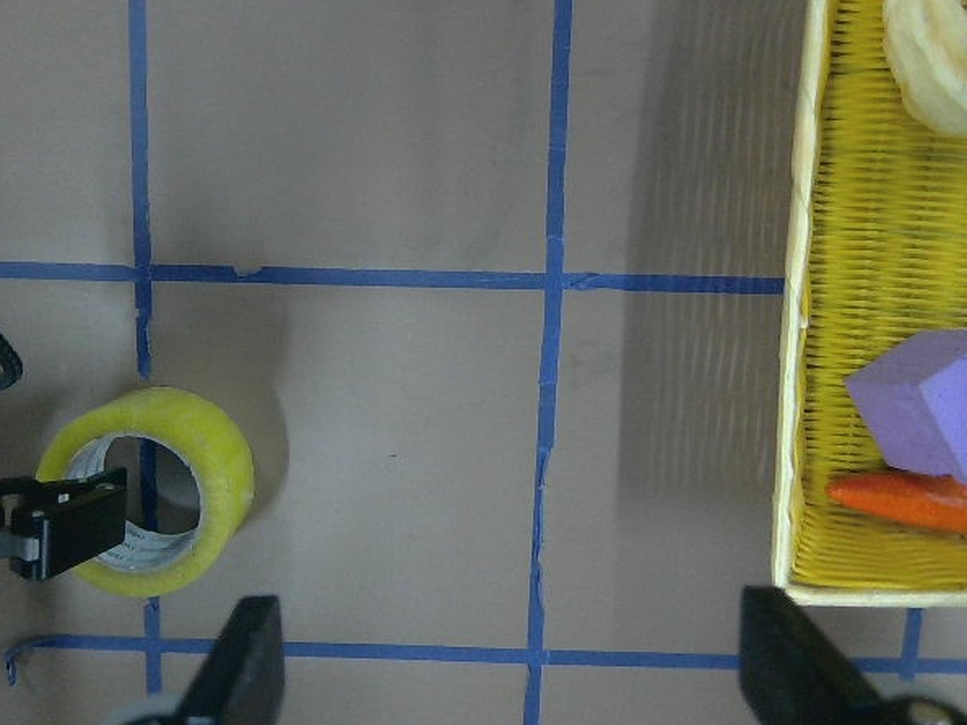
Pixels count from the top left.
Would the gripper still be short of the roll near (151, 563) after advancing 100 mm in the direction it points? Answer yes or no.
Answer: yes
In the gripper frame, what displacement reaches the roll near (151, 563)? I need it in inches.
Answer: left by 7.2 in; down by 3.9 in; forward by 10.2 in
